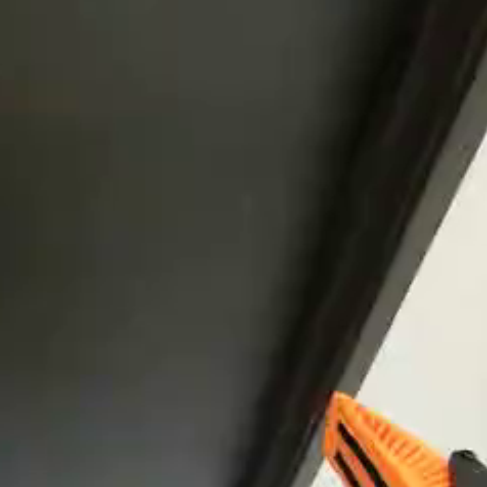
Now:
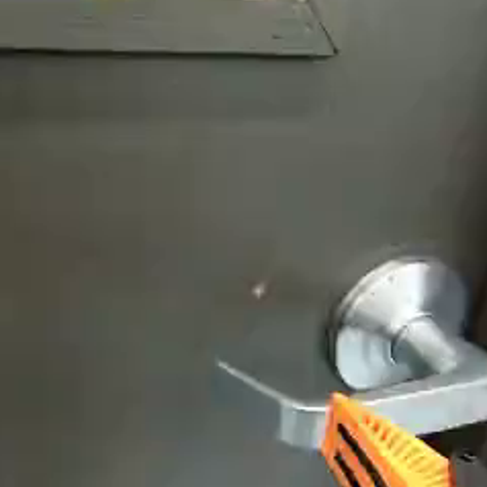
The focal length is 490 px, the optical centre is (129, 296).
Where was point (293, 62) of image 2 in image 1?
out of view
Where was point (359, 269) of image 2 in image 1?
out of view
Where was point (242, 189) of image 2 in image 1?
out of view
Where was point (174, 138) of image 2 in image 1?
out of view
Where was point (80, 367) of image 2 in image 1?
out of view
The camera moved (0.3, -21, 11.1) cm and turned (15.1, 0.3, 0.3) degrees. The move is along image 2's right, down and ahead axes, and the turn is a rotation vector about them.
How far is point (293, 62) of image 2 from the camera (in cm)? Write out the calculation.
Match in image 1: out of view, so can't triangulate
Depth by eye ≈ 21.1 cm
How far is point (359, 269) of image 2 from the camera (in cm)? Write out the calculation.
Match in image 1: out of view, so can't triangulate
Depth by eye ≈ 26.7 cm
